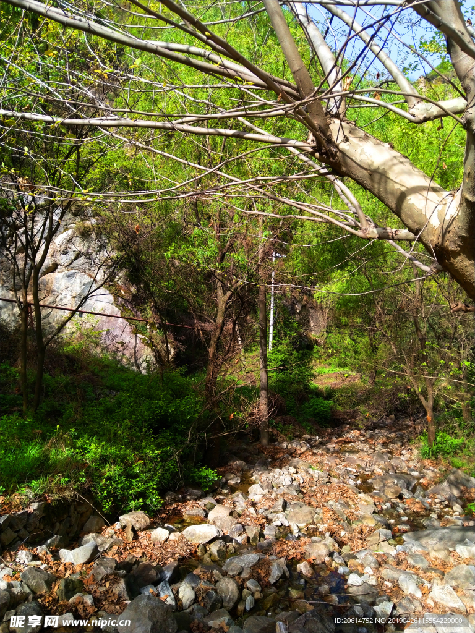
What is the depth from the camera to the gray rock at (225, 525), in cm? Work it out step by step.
Opposite edges: (214, 522), (237, 522)
Physical span across the view ≈ 27.3 cm
Span in pixels = 237 - 214 = 23 px
Focal length ≈ 460 px
Depth = focal length × physical span / span in pixels = 460 × 27.3 / 23 = 546.0 cm
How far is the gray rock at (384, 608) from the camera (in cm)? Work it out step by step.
Opposite edges: (373, 607), (393, 607)
Physical span across the view ≈ 17.4 cm
Span in pixels = 393 - 373 = 20 px
Depth = focal length × physical span / span in pixels = 460 × 17.4 / 20 = 400.2 cm
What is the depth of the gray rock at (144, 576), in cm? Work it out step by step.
Opposite edges: (135, 580), (158, 572)
Physical span across the view ≈ 23.4 cm
Span in pixels = √((158 - 135)² + (580 - 572)²) = 24 px
Depth = focal length × physical span / span in pixels = 460 × 23.4 / 24 = 448.5 cm
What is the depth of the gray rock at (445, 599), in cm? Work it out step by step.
Opposite edges: (429, 593), (466, 609)
Physical span across the view ≈ 34.9 cm
Span in pixels = √((466 - 429)² + (609 - 593)²) = 40 px
Depth = focal length × physical span / span in pixels = 460 × 34.9 / 40 = 401.4 cm
